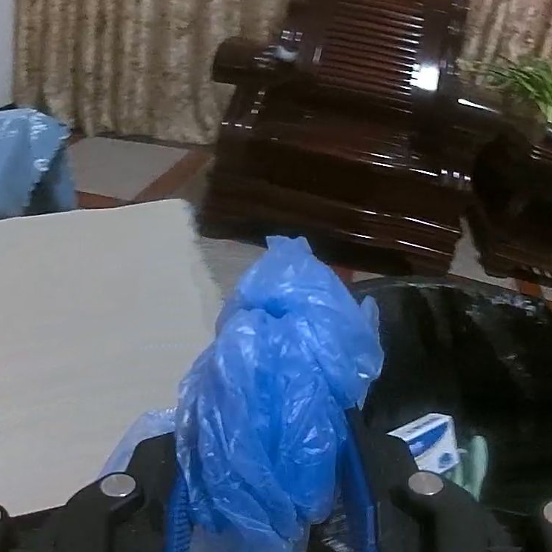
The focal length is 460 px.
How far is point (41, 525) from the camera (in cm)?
6.6
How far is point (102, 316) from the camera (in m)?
0.385
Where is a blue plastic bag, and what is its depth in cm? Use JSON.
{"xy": [296, 353], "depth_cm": 9.4}
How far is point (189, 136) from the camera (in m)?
2.167
